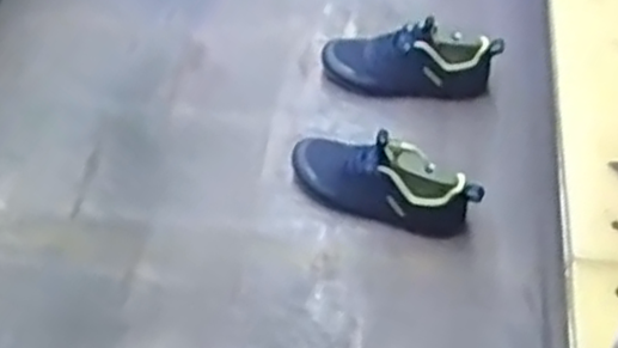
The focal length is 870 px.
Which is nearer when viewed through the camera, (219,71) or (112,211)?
(112,211)

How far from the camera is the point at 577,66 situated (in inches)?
43.89

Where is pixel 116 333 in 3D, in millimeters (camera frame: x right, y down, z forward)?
(-199, 165, 914)

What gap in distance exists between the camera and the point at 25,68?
46.75 inches

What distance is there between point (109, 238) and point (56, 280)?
7.1cm

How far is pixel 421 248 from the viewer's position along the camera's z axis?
0.963 metres

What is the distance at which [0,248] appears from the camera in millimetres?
981

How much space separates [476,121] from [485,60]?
90 millimetres

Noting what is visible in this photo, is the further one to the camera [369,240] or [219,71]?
[219,71]

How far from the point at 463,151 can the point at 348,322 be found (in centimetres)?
29.7

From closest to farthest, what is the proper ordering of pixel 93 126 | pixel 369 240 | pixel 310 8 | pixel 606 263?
1. pixel 606 263
2. pixel 369 240
3. pixel 93 126
4. pixel 310 8

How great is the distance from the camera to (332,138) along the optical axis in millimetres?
1059

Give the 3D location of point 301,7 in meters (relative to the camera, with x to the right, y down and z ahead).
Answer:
(-0.010, -0.239, 1.245)

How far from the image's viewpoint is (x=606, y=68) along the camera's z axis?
3.680 ft

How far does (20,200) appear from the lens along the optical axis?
103.3cm

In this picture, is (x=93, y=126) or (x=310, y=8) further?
(x=310, y=8)

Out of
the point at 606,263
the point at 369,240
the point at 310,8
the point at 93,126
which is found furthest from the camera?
the point at 310,8

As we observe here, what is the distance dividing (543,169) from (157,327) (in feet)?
1.612

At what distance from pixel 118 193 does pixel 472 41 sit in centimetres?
47.3

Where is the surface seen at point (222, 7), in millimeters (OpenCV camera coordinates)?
(-120, -232, 1213)

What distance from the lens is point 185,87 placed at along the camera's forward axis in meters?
1.132

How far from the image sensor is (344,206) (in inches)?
39.13

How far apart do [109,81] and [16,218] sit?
22.9 cm
